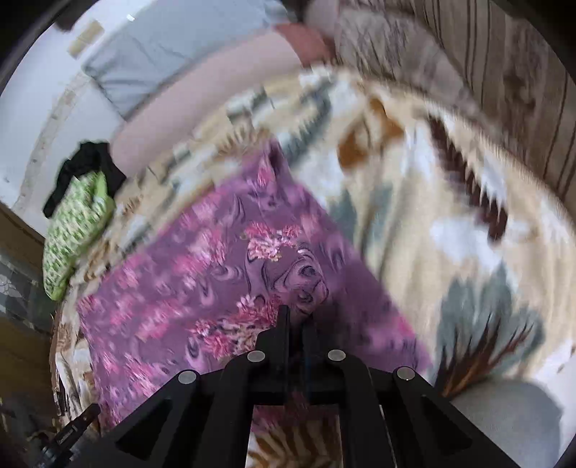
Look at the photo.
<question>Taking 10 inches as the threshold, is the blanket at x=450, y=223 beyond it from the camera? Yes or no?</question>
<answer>no</answer>
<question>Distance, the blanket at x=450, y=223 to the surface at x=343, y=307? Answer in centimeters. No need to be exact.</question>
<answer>About 12 centimeters, straight-line.</answer>
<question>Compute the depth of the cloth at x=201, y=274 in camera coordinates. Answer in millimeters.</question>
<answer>Roughly 214 millimeters.</answer>
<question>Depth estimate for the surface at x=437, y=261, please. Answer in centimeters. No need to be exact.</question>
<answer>14 centimeters, roughly.</answer>
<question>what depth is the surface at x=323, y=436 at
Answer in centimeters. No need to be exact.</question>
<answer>Roughly 12 centimeters from the viewpoint.</answer>
